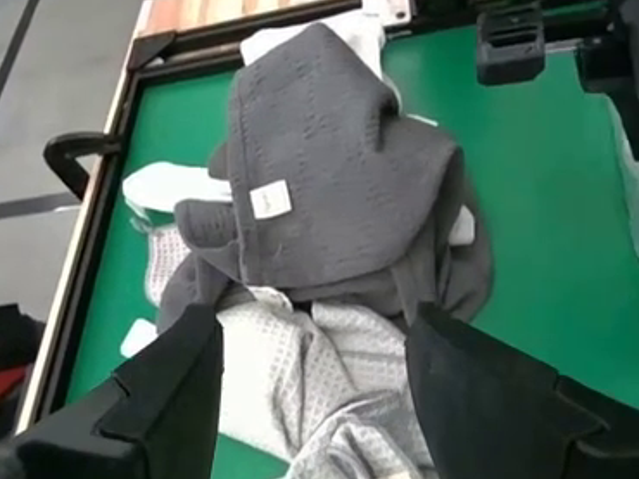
In this shot, the vertical image direction of the light grey towel at column 334, row 395 with respect to the dark grey towel at column 334, row 170 is down.
To come in line with the gripper, the dark grey towel at column 334, row 170 has to travel across the image to the left.
To line up with the gripper, the light grey towel at column 334, row 395 should be shifted sideways, as seen in the image, to the left.
